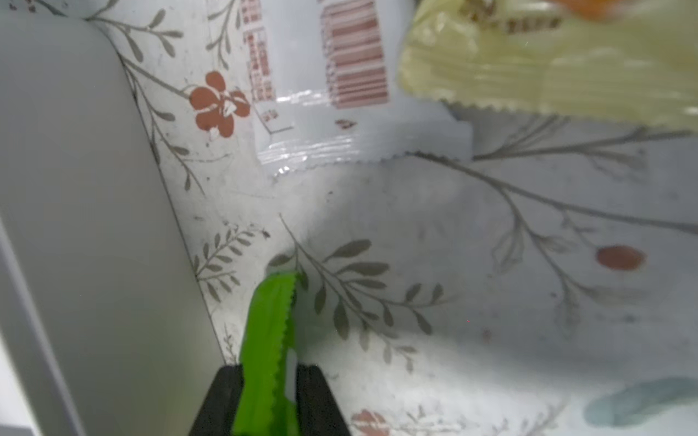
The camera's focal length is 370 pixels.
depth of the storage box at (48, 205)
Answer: 0.077 m
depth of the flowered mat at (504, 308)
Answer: 0.106 m
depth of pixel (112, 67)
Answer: 0.101 m
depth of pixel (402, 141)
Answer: 0.097 m
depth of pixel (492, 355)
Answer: 0.111 m
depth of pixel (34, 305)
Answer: 0.071 m
